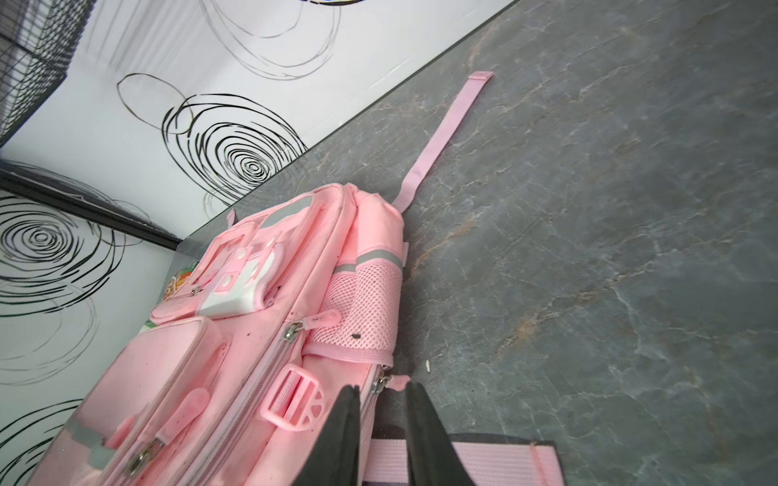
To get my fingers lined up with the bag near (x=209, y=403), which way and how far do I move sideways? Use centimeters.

11 centimeters to the left

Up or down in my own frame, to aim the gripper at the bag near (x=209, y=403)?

down

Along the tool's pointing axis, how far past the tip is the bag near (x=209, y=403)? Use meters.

0.06 meters

